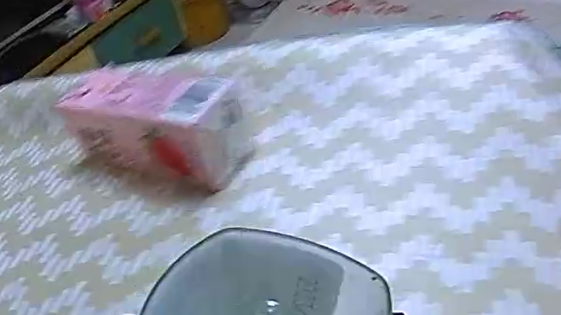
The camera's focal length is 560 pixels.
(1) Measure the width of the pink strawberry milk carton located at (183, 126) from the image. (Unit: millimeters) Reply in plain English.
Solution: My estimate is 60 mm.
